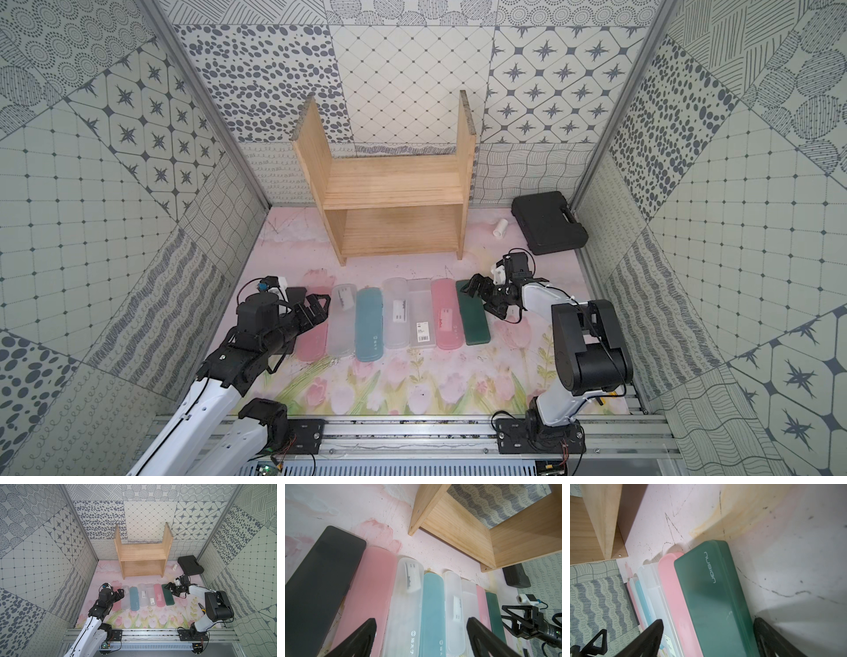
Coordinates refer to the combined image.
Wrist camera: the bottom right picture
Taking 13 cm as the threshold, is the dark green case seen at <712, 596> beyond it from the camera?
No.
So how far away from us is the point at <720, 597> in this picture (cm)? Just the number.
8.5
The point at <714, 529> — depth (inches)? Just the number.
4.1
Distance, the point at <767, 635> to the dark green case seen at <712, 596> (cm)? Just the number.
4.9
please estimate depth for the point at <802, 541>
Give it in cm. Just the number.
6.4
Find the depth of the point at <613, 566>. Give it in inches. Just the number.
24.5
